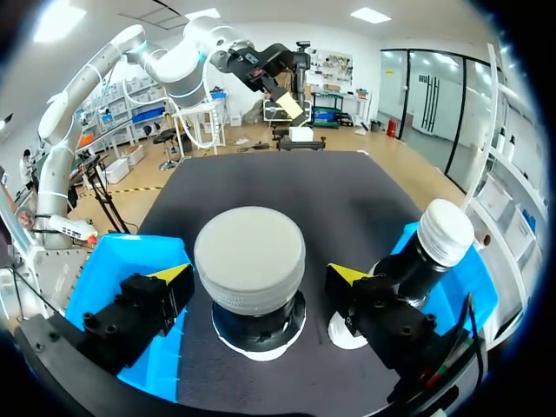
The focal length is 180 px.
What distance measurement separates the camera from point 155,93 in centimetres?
285.3

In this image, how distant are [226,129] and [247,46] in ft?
11.344

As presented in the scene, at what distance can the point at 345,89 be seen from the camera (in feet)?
11.485

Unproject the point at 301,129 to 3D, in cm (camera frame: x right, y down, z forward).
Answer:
(43.9, -96.2, 224.0)

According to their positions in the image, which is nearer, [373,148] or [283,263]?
[283,263]

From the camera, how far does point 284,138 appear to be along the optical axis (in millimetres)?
2412

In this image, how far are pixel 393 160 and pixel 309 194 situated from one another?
2.796 meters

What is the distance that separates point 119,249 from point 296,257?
1.041 ft

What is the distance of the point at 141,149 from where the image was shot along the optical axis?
8.129 feet

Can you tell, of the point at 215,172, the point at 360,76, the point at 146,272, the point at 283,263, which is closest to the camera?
the point at 283,263

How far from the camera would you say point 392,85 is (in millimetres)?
2924

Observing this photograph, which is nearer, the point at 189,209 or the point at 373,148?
the point at 189,209

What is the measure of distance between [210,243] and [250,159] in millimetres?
511

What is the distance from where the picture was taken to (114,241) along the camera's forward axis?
221 mm

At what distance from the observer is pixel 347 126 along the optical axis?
364.9 centimetres

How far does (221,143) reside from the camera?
2724 mm

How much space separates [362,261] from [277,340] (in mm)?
239

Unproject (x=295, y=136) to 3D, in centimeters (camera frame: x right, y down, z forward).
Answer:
(36.2, -87.5, 228.5)

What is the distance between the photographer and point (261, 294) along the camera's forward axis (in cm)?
6.3

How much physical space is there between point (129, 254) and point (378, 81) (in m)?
5.321

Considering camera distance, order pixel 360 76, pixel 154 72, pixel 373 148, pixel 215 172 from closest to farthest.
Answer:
pixel 154 72 < pixel 215 172 < pixel 373 148 < pixel 360 76

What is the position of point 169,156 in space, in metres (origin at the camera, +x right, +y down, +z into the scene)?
(-1.404, -0.669, 2.303)

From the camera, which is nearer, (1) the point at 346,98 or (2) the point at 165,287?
(2) the point at 165,287
